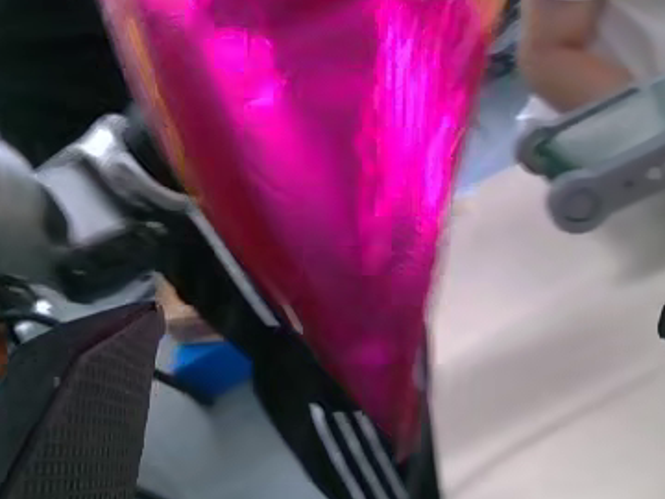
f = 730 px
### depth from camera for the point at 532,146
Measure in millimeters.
~510 millimeters

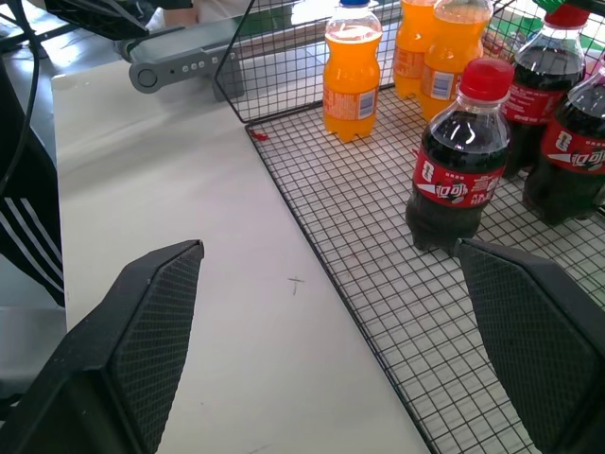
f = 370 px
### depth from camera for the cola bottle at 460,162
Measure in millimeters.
~253 millimeters

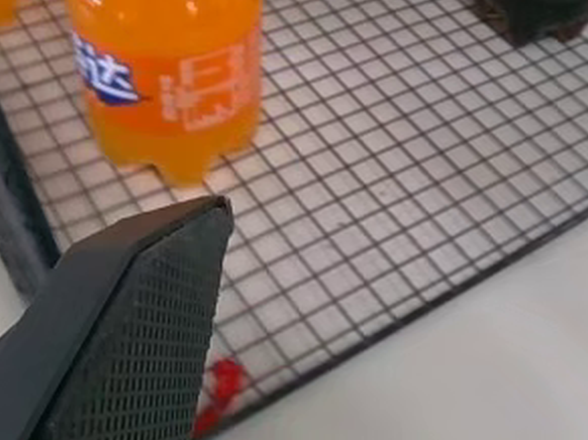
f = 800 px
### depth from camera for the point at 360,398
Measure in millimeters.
~246 millimeters

